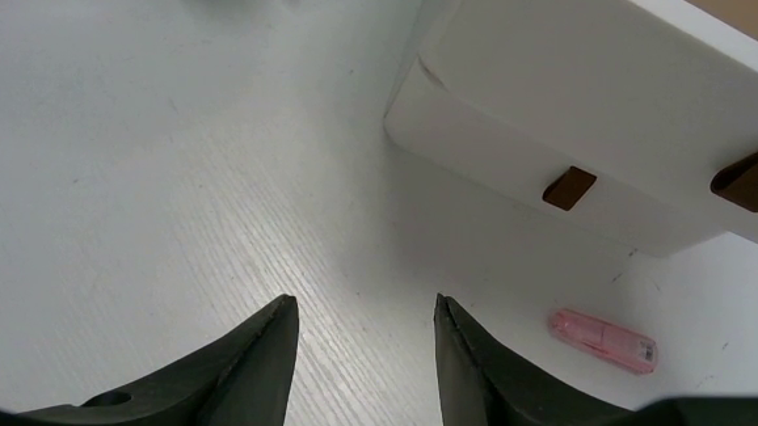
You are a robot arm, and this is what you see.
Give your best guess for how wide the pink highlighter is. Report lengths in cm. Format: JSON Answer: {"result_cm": 2.6}
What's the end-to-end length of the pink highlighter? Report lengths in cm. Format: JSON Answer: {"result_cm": 8.5}
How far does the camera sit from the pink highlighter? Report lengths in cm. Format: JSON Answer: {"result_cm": 36.8}
